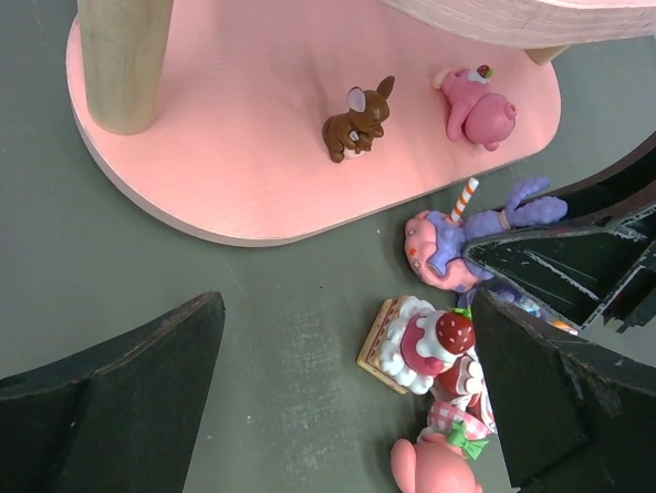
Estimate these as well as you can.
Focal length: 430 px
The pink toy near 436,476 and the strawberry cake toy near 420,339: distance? Looks like 2.9 in.
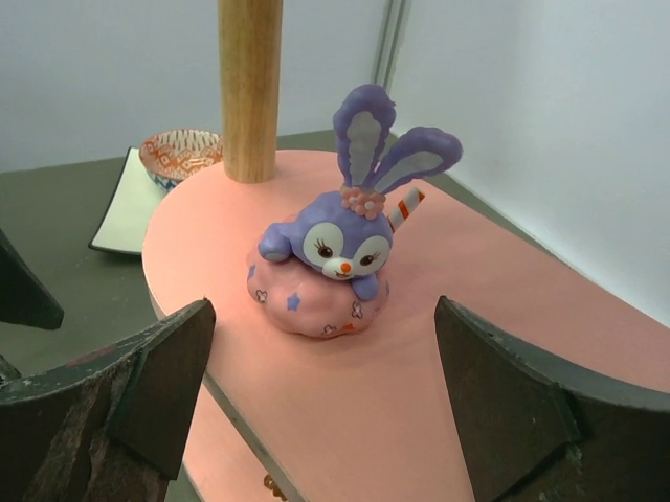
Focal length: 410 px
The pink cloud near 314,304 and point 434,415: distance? Looks like 2.2 in.
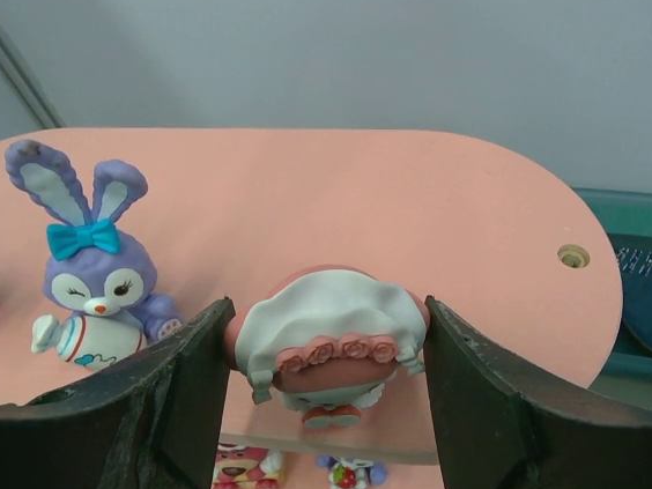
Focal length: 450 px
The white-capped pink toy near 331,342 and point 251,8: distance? Looks like 23.0 in.
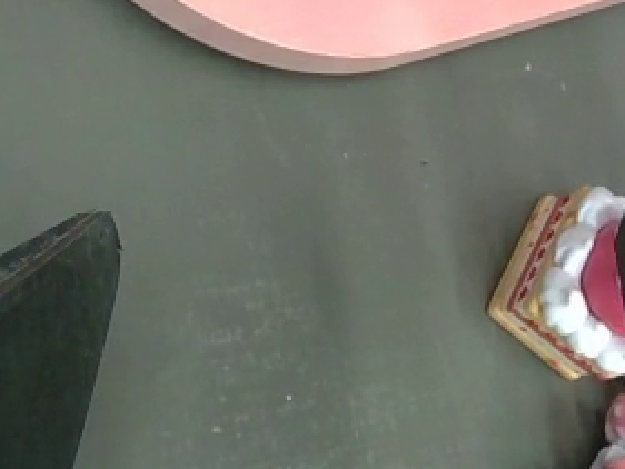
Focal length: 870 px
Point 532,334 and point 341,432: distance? Looks like 2.6 in.
